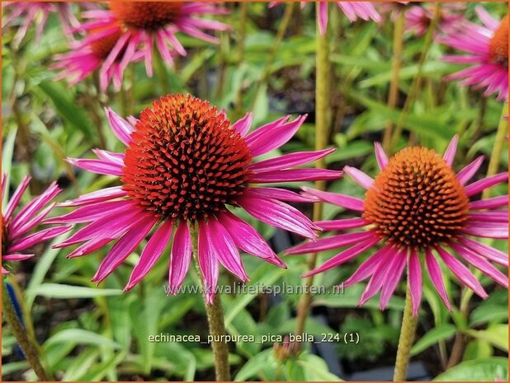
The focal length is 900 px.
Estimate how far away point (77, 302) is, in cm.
47.2
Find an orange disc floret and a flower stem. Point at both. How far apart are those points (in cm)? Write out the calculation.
Orange disc floret: pixel (186, 159), depth ~ 27.5 cm
Flower stem: pixel (320, 164), depth ~ 34.3 cm
Gap across the image ~ 4.6 cm
Depth gap = 34.3 - 27.5 = 6.8 cm
Total distance = sqrt(gap across the image**2 + depth gap**2) = sqrt(4.6**2 + 6.8**2) = 8.2 cm
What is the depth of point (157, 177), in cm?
27.4
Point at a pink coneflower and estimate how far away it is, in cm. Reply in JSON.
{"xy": [191, 191], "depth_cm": 27.4}
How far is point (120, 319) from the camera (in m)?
0.375
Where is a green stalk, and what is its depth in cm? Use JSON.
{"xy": [214, 320], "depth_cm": 27.6}
